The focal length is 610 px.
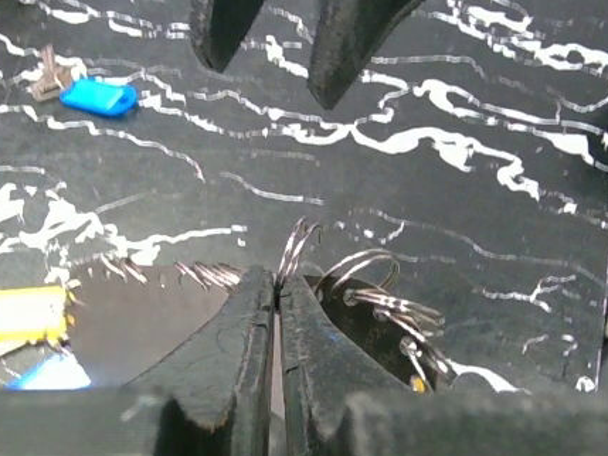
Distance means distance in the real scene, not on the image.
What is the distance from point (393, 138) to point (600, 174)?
10.3 cm

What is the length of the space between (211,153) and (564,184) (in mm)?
176

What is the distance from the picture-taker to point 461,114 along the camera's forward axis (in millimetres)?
333

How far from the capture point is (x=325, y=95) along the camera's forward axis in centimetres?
14.0

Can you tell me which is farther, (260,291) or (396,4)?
(396,4)

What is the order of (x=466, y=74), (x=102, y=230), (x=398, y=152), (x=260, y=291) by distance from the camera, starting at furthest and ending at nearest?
(x=466, y=74) > (x=398, y=152) > (x=102, y=230) > (x=260, y=291)

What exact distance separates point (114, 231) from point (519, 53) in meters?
0.257

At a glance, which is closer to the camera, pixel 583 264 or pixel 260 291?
pixel 260 291

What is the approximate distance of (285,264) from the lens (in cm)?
26.8

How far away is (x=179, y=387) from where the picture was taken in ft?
0.255

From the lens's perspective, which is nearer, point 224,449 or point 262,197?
point 224,449

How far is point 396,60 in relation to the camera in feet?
1.185

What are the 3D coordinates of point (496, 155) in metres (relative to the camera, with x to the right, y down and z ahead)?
(0.098, -0.037, 0.313)

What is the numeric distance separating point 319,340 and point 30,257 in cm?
21.3

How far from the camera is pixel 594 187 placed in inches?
11.83

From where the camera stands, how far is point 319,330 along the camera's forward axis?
0.337ft

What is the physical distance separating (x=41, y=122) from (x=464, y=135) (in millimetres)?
226

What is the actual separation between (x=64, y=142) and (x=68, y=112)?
2.4cm

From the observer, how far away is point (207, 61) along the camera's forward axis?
15.3cm

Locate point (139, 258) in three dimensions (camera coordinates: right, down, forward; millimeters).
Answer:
(-73, 13, 272)

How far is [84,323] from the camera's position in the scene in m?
0.181

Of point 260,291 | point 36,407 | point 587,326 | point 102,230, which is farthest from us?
point 102,230

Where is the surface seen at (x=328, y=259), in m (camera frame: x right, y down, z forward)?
(0.010, 0.014, 0.273)
